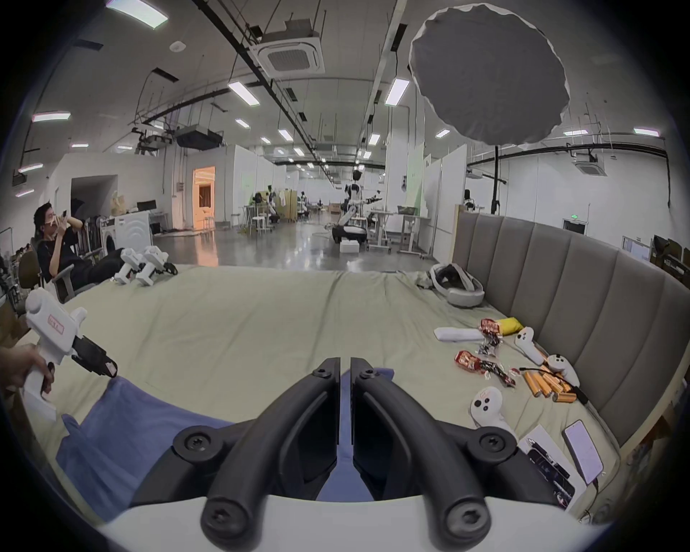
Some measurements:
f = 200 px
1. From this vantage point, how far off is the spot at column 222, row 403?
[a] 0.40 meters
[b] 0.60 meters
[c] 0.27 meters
[c]
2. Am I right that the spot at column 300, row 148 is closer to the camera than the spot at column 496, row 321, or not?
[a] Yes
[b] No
[b]
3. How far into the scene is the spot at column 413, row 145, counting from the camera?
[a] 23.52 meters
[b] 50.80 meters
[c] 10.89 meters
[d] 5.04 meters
[d]
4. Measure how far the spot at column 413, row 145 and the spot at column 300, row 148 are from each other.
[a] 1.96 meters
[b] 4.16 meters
[b]
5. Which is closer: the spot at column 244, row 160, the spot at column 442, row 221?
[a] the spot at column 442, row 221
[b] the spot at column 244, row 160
[a]
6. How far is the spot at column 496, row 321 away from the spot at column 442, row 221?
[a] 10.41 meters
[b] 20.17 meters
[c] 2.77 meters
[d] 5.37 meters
[c]
